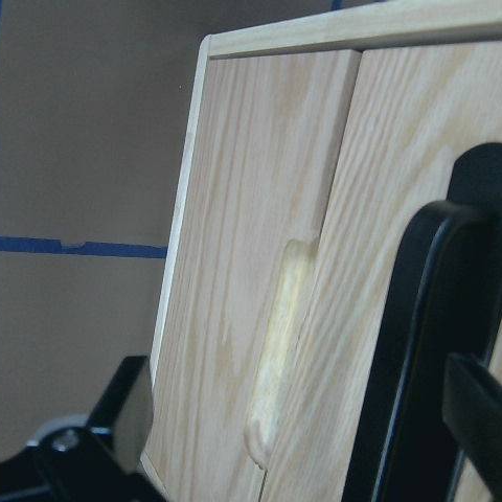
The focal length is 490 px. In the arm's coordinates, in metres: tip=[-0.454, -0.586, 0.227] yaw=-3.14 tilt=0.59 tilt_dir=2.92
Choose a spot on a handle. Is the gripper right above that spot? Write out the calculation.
Handle: pixel (460, 243)
Where the gripper would land: (106, 218)
Gap right in the picture ≈ 0.044 m
Gap up in the picture ≈ 0.041 m, ignoring height (the point only appears below the landing spot because of the viewpoint)
Picture right, in the arm's axes = (cos(yaw), sin(yaw)) = (cos(-3.14), sin(-3.14)) = (-1.000, -0.002)
Picture up, in the arm's axes = (-sin(yaw), cos(yaw)) = (0.002, -1.000)
Move = gap right · picture right + gap up · picture up = 0.044 · (-1.000, -0.002) + 0.041 · (0.002, -1.000) = (-0.044, -0.041) m
Goal = tip + move = (-0.454, -0.586) + (-0.044, -0.041) = (-0.498, -0.627) m
Distance to move = √((-0.044)² + (-0.041)²) = 0.060 m
Lined up (within 0.02 m)? 0.060 ≥ 0.02, so no
